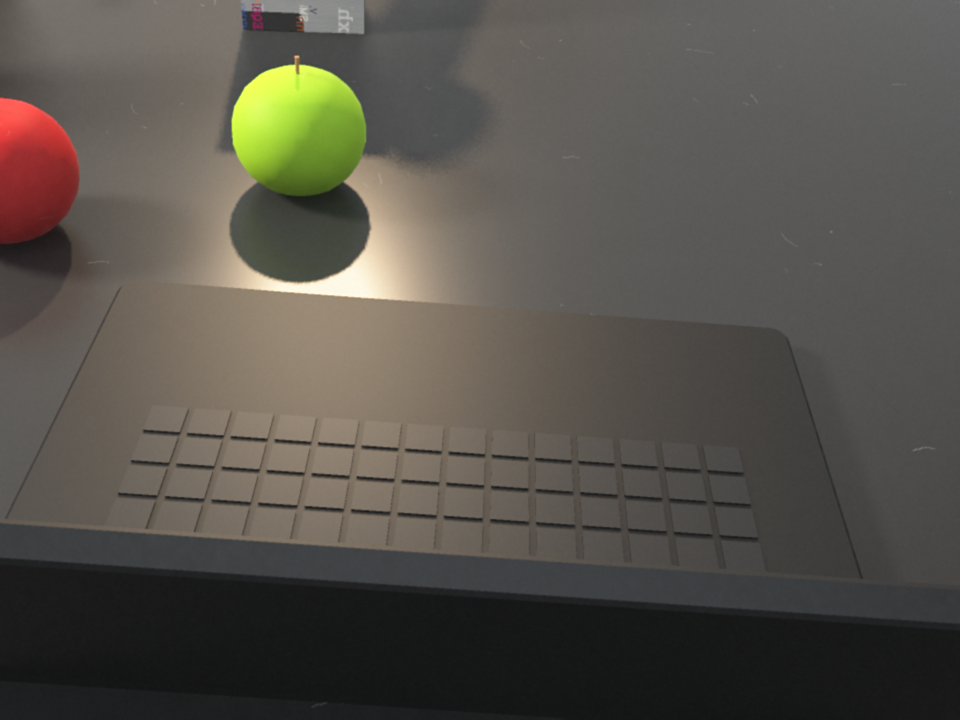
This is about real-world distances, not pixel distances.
spatial distance the spot at pixel x=507, y=509 to the spot at pixel x=130, y=459: 16.0 cm.
depth to the spot at pixel x=706, y=358: 54.6 cm.
the spot at pixel x=612, y=557 z distance from camera: 43.8 cm.
closer to camera (the spot at pixel x=581, y=72 vs the spot at pixel x=130, y=459): The spot at pixel x=130, y=459.
the spot at pixel x=306, y=568 range from camera: 19.2 cm.
true distance the spot at pixel x=581, y=72 to the spot at pixel x=306, y=568: 69.4 cm.
